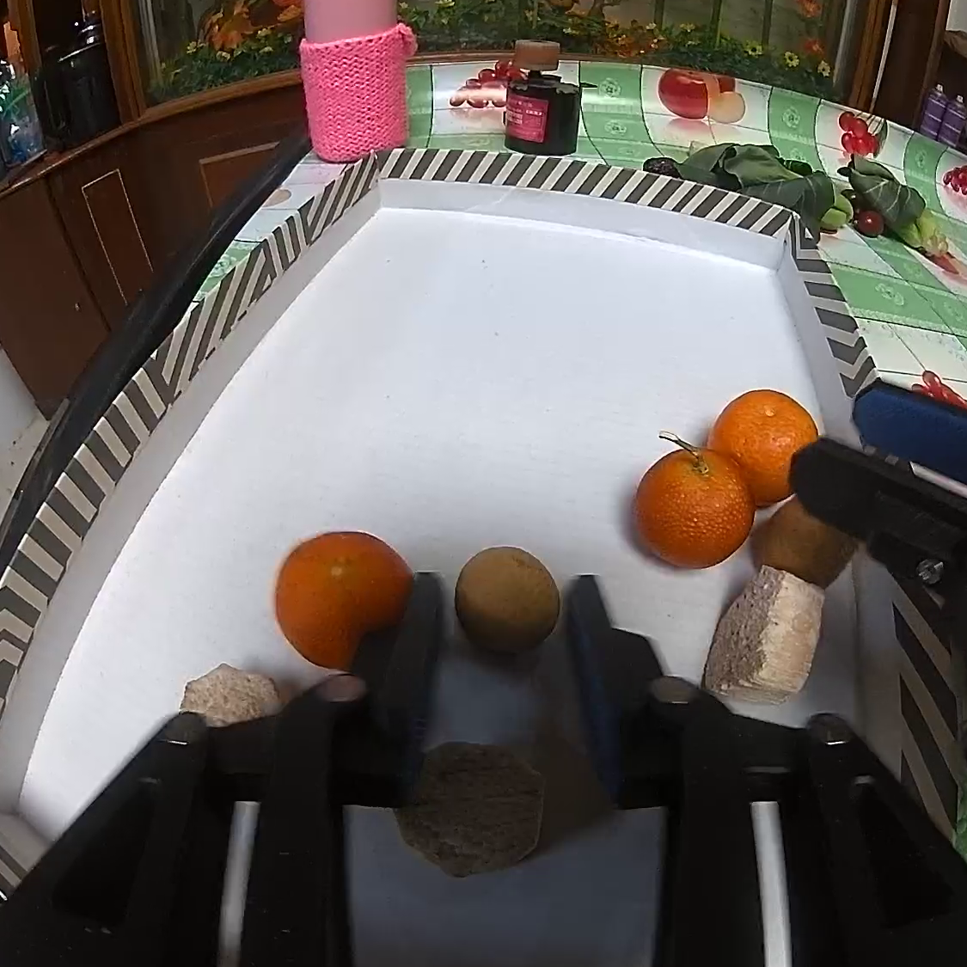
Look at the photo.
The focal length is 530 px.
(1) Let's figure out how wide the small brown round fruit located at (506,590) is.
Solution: 2.2 centimeters
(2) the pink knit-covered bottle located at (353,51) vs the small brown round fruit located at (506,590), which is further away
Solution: the pink knit-covered bottle
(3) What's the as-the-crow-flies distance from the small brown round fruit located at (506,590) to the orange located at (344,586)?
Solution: 3.4 centimeters
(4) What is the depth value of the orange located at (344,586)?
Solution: 10.3 centimeters
